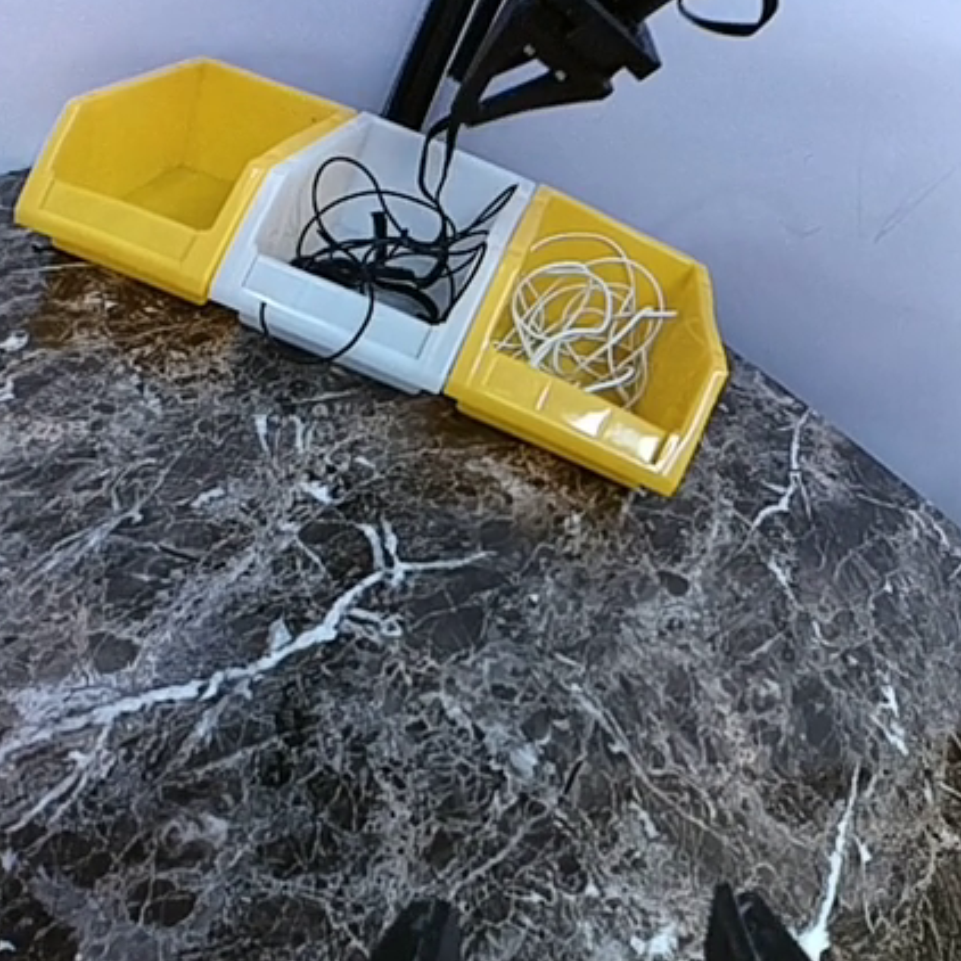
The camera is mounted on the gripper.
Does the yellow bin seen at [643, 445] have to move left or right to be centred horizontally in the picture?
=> left
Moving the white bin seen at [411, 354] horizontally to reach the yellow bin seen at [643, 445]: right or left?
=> right
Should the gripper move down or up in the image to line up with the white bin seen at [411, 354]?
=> up
